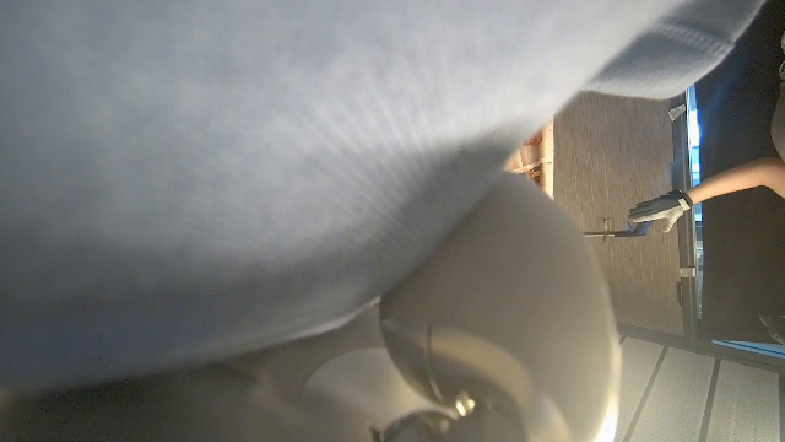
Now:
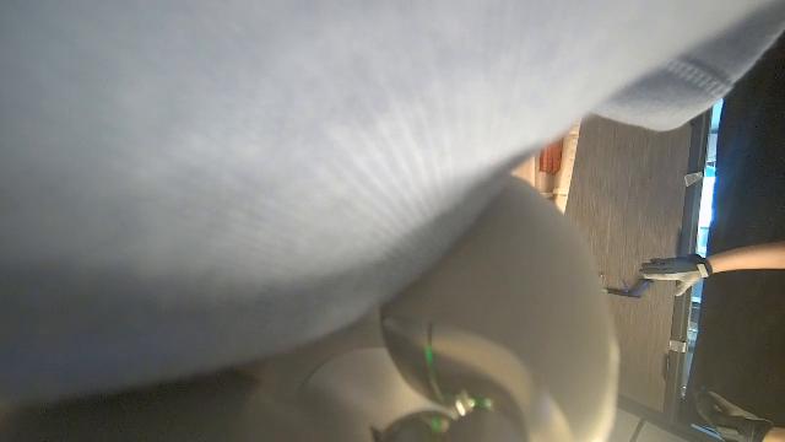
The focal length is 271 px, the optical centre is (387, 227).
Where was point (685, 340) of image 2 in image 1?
[693, 265]
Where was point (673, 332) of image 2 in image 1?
[682, 259]
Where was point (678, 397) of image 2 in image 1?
[696, 318]
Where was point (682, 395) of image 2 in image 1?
[699, 316]
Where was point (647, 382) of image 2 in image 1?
[664, 311]
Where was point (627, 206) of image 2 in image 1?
[619, 151]
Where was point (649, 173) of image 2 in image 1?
[635, 115]
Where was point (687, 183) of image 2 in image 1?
[672, 118]
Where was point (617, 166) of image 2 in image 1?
[603, 114]
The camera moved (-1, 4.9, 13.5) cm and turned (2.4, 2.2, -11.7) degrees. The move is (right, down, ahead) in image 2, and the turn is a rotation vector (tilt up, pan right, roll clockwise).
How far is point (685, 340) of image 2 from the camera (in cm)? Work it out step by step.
Match in image 1: (693, 265)
Lens distortion: small, but non-square pixels can throw off triangulation
Estimated depth ≈ 158.2 cm
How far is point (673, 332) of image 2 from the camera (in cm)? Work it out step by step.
Match in image 1: (682, 259)
Lens distortion: small, but non-square pixels can throw off triangulation
Estimated depth ≈ 161.9 cm
